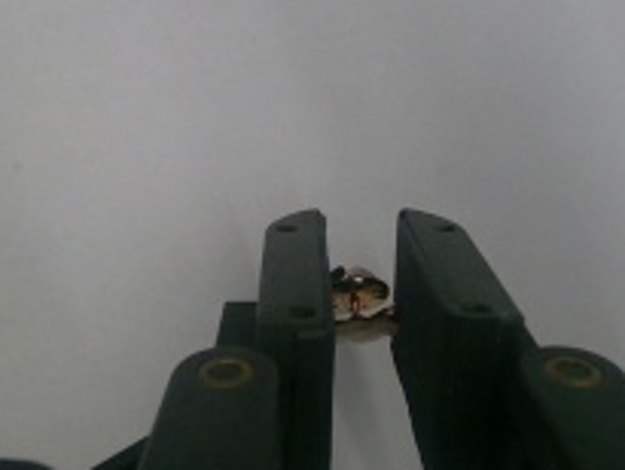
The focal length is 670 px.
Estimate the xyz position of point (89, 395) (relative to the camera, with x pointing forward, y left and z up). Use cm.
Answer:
(12.3, 4.2, -3.0)

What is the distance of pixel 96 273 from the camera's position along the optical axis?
0.413ft

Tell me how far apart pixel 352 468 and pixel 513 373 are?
6.4cm

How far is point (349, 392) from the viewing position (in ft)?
0.420

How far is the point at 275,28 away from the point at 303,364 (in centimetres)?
8.4

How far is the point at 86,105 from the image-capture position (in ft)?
0.424

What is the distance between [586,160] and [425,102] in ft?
0.116

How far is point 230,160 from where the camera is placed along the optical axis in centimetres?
13.1

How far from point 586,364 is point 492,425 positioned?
0.49 inches

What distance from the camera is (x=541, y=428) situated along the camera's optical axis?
0.063 m

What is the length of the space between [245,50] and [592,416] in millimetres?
98

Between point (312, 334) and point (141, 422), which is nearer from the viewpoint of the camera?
point (312, 334)

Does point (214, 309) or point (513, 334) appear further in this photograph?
point (214, 309)

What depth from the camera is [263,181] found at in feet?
0.429

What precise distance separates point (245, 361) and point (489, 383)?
0.089 feet

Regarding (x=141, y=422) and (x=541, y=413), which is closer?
(x=541, y=413)

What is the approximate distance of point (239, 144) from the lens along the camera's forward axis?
131 millimetres

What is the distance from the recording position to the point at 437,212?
13.3 cm

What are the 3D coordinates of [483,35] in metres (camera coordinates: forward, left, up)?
(0.138, -0.035, 0.042)

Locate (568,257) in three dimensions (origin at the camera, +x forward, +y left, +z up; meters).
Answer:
(0.135, -0.051, -0.005)

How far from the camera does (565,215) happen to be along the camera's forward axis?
0.136m
